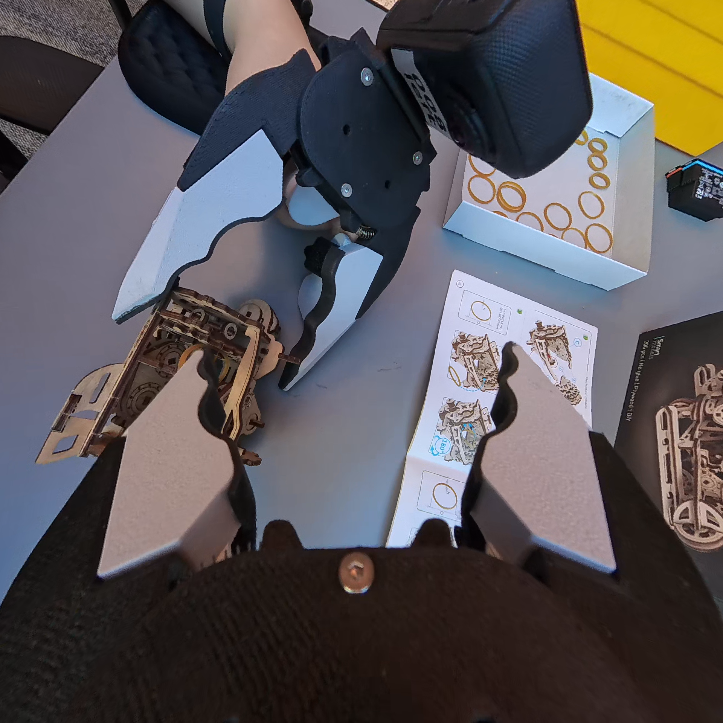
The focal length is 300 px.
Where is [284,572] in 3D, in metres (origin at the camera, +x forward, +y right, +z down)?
(0.050, -0.013, 0.035)

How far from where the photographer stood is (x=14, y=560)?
0.163 meters

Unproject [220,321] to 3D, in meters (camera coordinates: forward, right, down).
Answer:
(0.154, -0.071, -0.020)

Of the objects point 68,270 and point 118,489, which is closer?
point 118,489

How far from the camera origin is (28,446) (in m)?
0.173

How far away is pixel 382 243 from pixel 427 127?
5.6cm

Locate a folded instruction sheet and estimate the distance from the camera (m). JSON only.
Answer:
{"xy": [477, 365], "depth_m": 0.235}

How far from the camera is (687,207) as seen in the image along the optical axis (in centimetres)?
30.8

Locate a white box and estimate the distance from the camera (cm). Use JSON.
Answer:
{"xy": [548, 250], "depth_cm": 24.9}

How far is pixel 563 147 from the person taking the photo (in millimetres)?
88

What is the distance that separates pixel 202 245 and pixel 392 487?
181 mm

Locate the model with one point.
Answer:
(164,375)

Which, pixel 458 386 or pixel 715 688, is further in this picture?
pixel 458 386

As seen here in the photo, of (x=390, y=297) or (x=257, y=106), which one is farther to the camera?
(x=390, y=297)

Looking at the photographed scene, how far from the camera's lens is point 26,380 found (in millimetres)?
179

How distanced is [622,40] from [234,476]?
1.442ft

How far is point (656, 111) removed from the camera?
303 mm

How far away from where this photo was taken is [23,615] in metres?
0.049

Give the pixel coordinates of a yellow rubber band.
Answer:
(182, 360)

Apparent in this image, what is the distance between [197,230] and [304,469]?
5.88 inches

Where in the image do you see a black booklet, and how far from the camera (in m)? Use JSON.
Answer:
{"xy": [684, 430], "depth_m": 0.206}

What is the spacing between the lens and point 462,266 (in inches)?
9.96
